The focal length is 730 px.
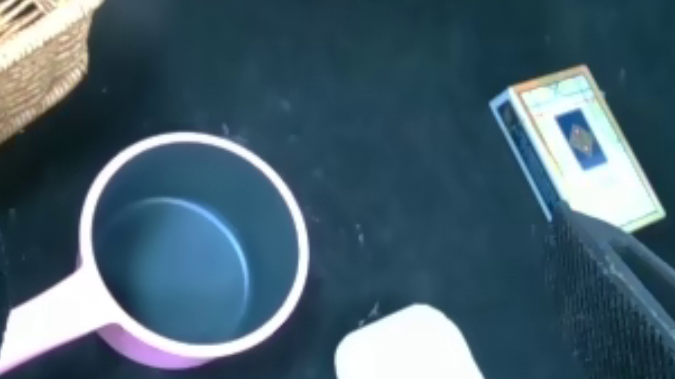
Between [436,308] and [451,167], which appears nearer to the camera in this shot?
[436,308]

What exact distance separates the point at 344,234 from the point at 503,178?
0.105 metres

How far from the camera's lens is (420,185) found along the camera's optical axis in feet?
1.253

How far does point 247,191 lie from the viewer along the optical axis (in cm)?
30.1

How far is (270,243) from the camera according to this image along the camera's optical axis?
301mm

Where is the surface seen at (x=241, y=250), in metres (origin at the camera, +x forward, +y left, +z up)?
(0.319, 0.043, -0.027)

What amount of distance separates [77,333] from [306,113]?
0.580ft

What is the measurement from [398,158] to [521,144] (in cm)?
7.4

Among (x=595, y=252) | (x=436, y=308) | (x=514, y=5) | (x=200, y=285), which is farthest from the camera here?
(x=514, y=5)

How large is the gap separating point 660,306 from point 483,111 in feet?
1.075

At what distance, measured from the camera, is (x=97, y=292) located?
23.4cm

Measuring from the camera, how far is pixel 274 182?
0.956 ft

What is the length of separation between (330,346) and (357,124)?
11.6 centimetres

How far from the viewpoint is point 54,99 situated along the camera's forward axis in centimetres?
30.6

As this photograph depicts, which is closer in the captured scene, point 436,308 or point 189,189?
point 189,189

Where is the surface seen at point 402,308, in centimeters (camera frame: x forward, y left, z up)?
(34.9, -3.0, -5.7)

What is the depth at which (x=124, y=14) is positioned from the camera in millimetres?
339

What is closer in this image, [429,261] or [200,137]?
[200,137]

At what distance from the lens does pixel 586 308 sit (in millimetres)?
112

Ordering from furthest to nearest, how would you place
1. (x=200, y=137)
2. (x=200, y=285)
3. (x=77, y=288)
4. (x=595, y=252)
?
1. (x=200, y=285)
2. (x=200, y=137)
3. (x=77, y=288)
4. (x=595, y=252)

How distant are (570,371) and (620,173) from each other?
11.3cm

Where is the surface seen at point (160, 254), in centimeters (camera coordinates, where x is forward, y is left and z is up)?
(30.5, 7.7, -2.8)

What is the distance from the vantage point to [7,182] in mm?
290
